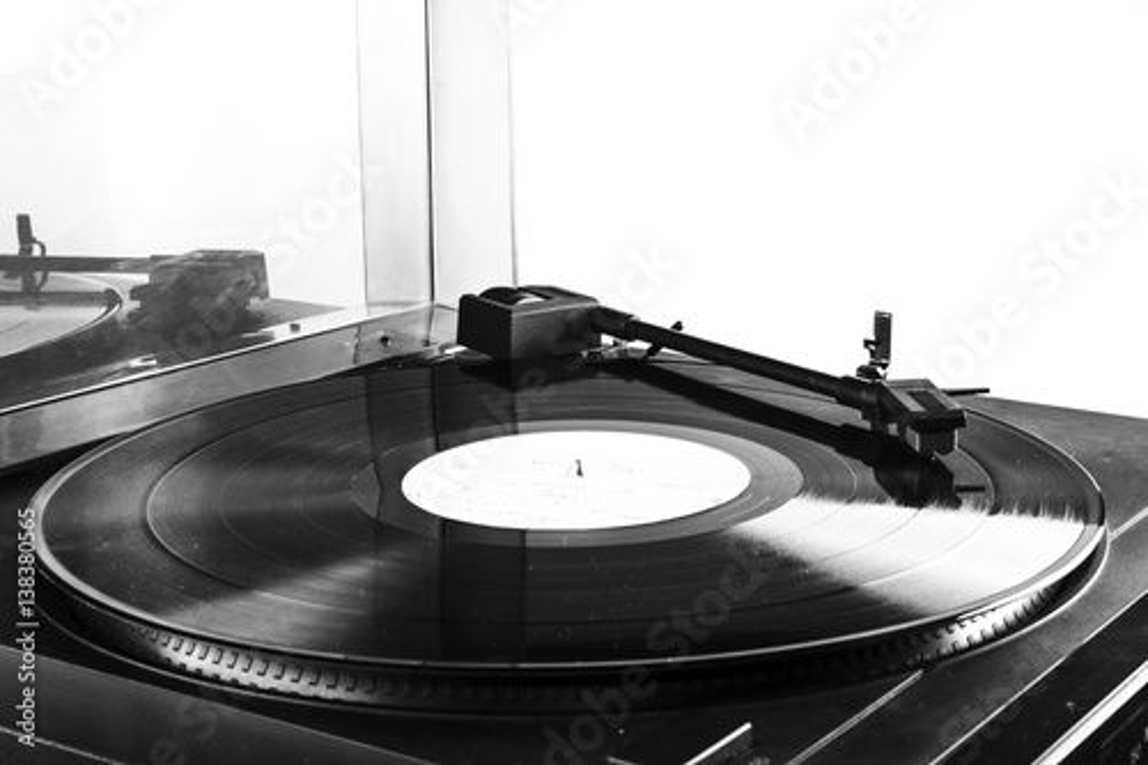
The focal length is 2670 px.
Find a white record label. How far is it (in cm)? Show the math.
Pixel: (572, 481)
Opposite edges: (402, 485), (747, 476)
Apparent size = √((747 - 402)² + (485 - 476)²) = 345 px
Actual size ≈ 10.2 cm
Distance = focal length · actual size / apparent size = 2670 · 10.2 / 345 = 78.9 cm
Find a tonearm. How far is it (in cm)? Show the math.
Pixel: (593, 320)
Opposite edges: (460, 302), (960, 412)
Apparent size = √((960 - 460)² + (412 - 302)²) = 512 px
Actual size ≈ 17.6 cm
Distance = focal length · actual size / apparent size = 2670 · 17.6 / 512 = 91.8 cm
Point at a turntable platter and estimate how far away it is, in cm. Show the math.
Pixel: (531, 593)
Opposite edges: (44, 538), (1100, 529)
Apparent size = √((1100 - 44)² + (538 - 529)²) = 1056 px
Actual size ≈ 28.4 cm
Distance = focal length · actual size / apparent size = 2670 · 28.4 / 1056 = 71.8 cm
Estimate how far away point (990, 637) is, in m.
0.67
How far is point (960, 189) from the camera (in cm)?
109.0
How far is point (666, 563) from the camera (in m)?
0.70
